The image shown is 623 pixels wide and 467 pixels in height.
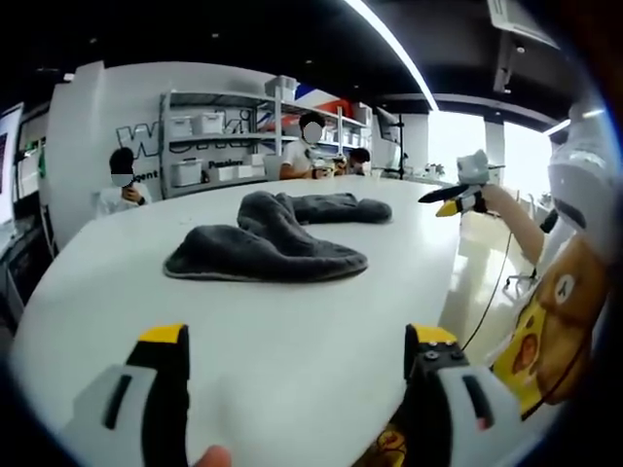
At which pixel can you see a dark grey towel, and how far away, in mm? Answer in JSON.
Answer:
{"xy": [277, 238], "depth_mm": 309}

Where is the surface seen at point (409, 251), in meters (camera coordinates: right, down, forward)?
(0.182, 0.032, 0.326)

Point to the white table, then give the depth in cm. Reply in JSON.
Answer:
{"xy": [292, 331], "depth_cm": 17.3}

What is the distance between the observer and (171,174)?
195.2 cm

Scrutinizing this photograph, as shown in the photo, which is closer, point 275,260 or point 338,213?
point 275,260

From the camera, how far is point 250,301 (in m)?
0.21

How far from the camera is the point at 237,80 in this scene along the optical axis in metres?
2.50

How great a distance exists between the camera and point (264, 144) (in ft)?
10.43

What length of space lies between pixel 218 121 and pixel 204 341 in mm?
2378

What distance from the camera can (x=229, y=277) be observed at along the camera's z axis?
0.25 meters

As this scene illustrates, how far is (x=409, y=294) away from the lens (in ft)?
0.71

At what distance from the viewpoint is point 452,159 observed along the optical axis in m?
4.22

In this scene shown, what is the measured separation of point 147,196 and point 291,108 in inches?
102.64

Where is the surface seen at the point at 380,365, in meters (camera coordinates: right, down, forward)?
(0.059, 0.105, 0.130)

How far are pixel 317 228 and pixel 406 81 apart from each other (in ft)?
16.65

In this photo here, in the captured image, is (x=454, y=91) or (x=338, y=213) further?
(x=454, y=91)

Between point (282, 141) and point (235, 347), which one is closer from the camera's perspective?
point (235, 347)

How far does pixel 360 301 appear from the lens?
21.2cm

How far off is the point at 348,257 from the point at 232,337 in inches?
7.08
